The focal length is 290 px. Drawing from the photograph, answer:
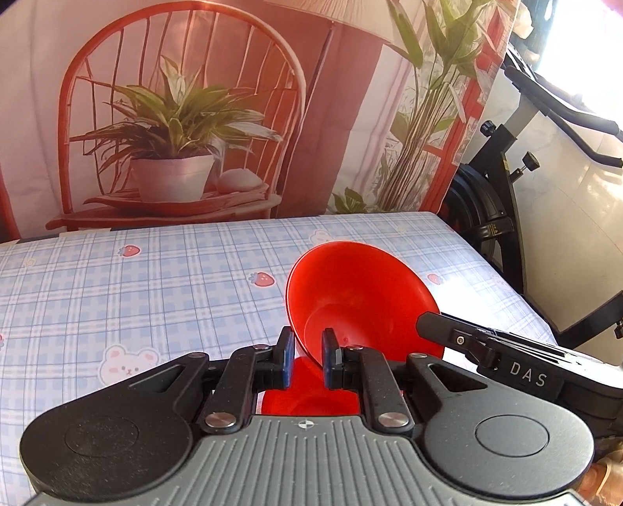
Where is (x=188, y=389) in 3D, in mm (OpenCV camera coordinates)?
(-35, 38, 72)

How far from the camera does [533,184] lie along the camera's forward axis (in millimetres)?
824

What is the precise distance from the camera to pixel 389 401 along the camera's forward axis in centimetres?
6.6

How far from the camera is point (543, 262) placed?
2.676ft

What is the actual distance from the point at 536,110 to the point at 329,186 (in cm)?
64.3

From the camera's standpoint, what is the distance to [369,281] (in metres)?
0.211

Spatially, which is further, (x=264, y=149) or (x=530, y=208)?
(x=530, y=208)

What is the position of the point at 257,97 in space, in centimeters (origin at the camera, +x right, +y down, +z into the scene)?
(-8.3, -24.5, 40.9)

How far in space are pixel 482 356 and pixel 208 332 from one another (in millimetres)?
246

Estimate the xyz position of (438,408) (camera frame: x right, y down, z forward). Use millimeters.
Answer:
(33, 39, 62)

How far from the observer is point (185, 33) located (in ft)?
0.937

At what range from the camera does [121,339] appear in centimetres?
23.9

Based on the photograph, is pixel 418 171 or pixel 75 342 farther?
pixel 418 171

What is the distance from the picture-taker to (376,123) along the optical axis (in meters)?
0.537

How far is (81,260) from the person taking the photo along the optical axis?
11.47 inches

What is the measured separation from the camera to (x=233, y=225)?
42.9cm

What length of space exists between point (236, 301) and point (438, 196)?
0.663 metres

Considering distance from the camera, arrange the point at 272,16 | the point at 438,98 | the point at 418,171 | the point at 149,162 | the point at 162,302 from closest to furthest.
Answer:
the point at 162,302
the point at 272,16
the point at 149,162
the point at 438,98
the point at 418,171

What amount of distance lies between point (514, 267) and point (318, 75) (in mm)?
712

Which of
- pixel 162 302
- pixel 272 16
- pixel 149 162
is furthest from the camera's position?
pixel 149 162

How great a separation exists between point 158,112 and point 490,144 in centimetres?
84.3

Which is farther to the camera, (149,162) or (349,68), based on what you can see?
(349,68)

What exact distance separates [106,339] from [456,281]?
498 mm
